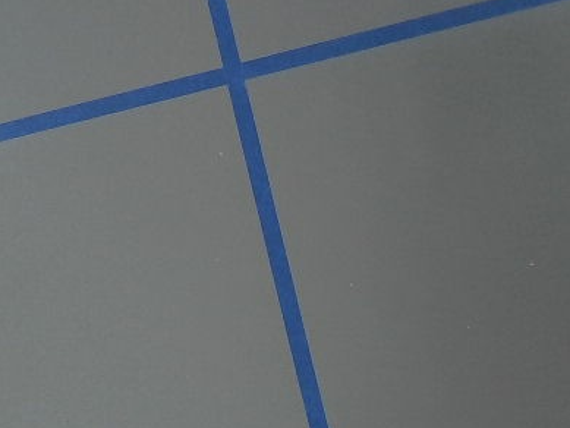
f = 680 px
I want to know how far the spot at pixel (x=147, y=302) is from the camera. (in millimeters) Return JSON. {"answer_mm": 376}
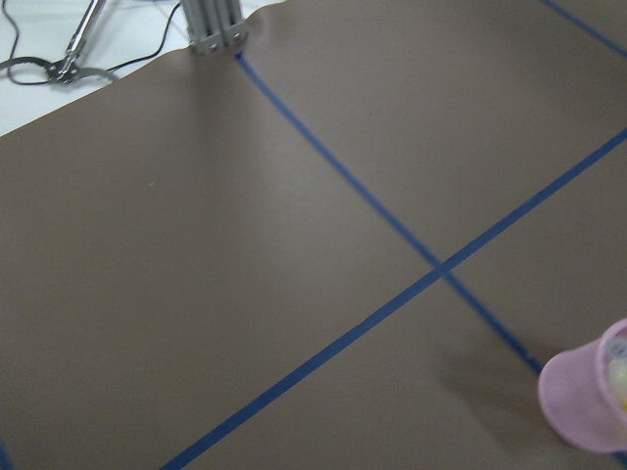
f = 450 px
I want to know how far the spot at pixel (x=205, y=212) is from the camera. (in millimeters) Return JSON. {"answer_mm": 456}
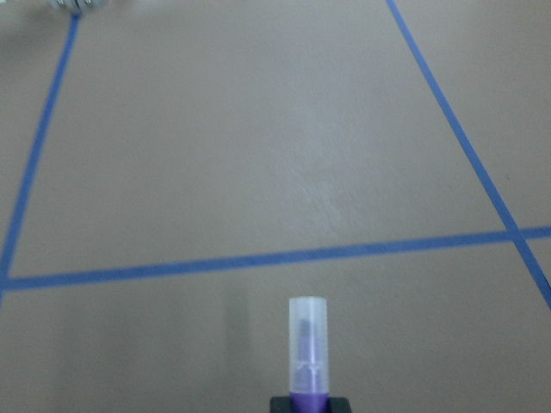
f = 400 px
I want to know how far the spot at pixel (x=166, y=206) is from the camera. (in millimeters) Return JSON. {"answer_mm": 358}
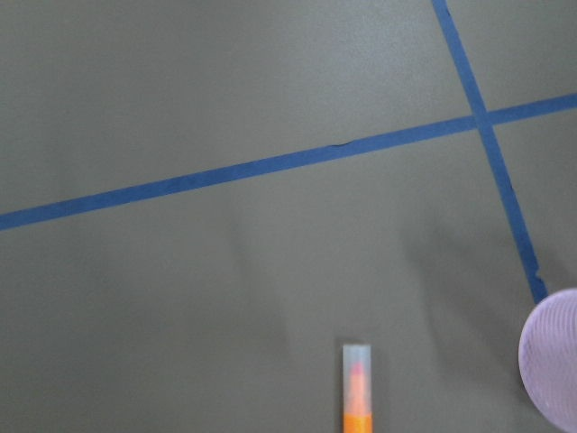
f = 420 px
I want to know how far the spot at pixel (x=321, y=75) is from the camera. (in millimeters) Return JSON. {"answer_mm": 283}
